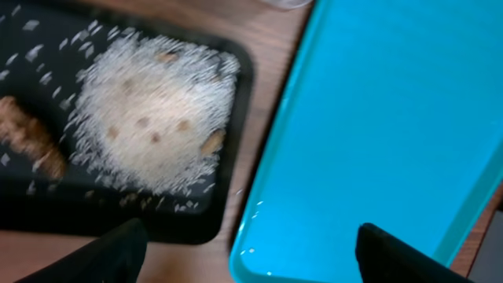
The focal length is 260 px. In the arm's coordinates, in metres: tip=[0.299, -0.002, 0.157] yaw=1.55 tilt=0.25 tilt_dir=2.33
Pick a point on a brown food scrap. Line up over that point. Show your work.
Brown food scrap: at (212, 145)
Where the gripper would land: (222, 130)
Gap right in the picture ≈ -0.009 m
Gap up in the picture ≈ -0.014 m
Picture right, in the arm's axes = (cos(yaw), sin(yaw)) = (cos(1.55), sin(1.55)) = (0.021, 1.000)
Picture up, in the arm's axes = (-sin(yaw), cos(yaw)) = (-1.000, 0.021)
Move = gap right × picture right + gap up × picture up = -0.009 × (0.021, 1.000) + (-0.014) × (-1.000, 0.021) = (0.014, -0.009) m
New position = tip + move = (0.299, -0.002) + (0.014, -0.009) = (0.313, -0.011) m
Distance to move = √(0.014² + (-0.009)²) = 0.017 m
Lined up before the move (within 0.02 m)? 0.017 < 0.02, so yes
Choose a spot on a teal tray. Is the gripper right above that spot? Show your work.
Teal tray: at (383, 156)
Where the gripper would land: (222, 130)
Gap right in the picture ≈ 0.182 m
Gap up in the picture ≈ -0.036 m
Picture right, in the arm's axes = (cos(yaw), sin(yaw)) = (cos(1.55), sin(1.55)) = (0.021, 1.000)
Picture up, in the arm's axes = (-sin(yaw), cos(yaw)) = (-1.000, 0.021)
Move = gap right × picture right + gap up × picture up = 0.182 × (0.021, 1.000) + (-0.036) × (-1.000, 0.021) = (0.040, 0.181) m
New position = tip + move = (0.299, -0.002) + (0.040, 0.181) = (0.339, 0.179) m
Distance to move = √(0.040² + 0.181²) = 0.185 m
Lined up (within 0.02 m)? 0.185 ≥ 0.02, so no
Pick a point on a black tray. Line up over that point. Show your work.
Black tray: at (58, 211)
Where the gripper would land: (222, 130)
Gap right in the picture ≈ -0.155 m
Gap up in the picture ≈ -0.072 m
Picture right, in the arm's axes = (cos(yaw), sin(yaw)) = (cos(1.55), sin(1.55)) = (0.021, 1.000)
Picture up, in the arm's axes = (-sin(yaw), cos(yaw)) = (-1.000, 0.021)
Move = gap right × picture right + gap up × picture up = -0.155 × (0.021, 1.000) + (-0.072) × (-1.000, 0.021) = (0.069, -0.157) m
New position = tip + move = (0.299, -0.002) + (0.069, -0.157) = (0.368, -0.159) m
Distance to move = √(0.069² + (-0.157)²) = 0.171 m
Lined up before the move (within 0.02 m)? 0.171 ≥ 0.02, so no
